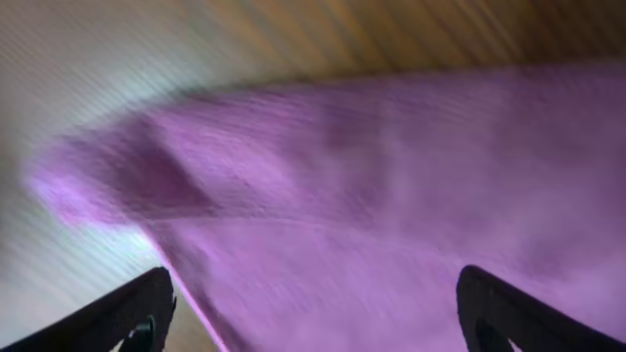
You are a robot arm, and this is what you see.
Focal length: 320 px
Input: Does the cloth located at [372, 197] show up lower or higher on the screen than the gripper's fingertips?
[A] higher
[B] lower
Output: [A]
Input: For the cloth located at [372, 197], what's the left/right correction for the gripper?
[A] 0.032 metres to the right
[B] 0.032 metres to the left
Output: [A]
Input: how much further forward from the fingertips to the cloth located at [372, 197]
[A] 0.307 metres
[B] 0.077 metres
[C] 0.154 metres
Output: [B]
